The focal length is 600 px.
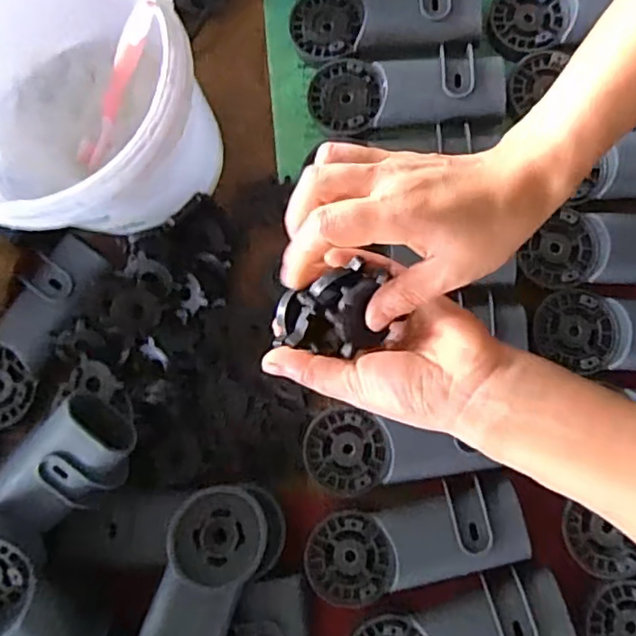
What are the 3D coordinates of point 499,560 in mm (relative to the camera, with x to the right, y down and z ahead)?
(132, 171, 447)

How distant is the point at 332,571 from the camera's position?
475mm

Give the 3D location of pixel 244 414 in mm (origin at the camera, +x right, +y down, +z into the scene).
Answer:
(-56, 72, 495)

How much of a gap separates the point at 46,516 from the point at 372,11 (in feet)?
1.493

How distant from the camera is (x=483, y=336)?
30.8 centimetres

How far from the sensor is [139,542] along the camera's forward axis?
0.482 m

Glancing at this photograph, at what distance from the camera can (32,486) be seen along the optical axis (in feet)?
1.443

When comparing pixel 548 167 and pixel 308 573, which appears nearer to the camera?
pixel 548 167

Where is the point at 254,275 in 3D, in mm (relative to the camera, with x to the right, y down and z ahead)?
(-51, -38, 502)

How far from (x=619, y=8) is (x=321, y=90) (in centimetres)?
25.6

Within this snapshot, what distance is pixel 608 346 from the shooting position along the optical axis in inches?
18.08

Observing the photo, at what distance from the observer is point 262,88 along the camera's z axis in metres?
0.517

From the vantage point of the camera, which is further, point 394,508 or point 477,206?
point 394,508

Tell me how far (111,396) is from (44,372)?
0.211ft

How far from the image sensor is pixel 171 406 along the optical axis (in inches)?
19.29

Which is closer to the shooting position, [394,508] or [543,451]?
[543,451]

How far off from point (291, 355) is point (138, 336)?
20.4cm

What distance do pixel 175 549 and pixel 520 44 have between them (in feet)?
1.552

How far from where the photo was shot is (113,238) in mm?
488

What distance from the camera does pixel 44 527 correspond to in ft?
1.510

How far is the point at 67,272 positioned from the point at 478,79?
361mm
